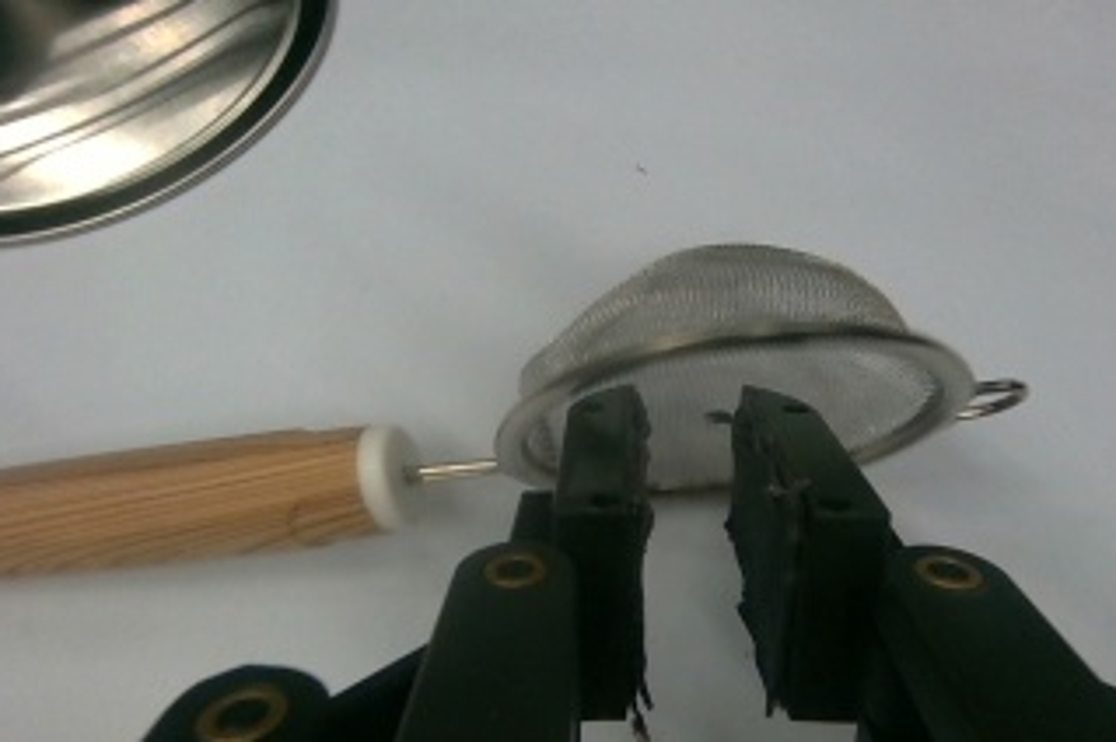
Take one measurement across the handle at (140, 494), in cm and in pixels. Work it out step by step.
Real span: about 1.9 cm
Edges: (136, 451), (148, 562)
Span in the image = sqrt((148 - 136)^2 + (562 - 451)^2) = 112 px
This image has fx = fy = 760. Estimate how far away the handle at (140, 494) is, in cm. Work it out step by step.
Depth = focal length * real span / span in the image = 760 * 1.9 / 112 = 12.9 cm
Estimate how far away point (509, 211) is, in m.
0.177
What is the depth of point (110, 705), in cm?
13.3
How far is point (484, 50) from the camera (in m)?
0.198
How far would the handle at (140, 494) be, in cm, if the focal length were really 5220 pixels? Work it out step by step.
Depth = focal length * real span / span in the image = 5220 * 1.9 / 112 = 88.6 cm
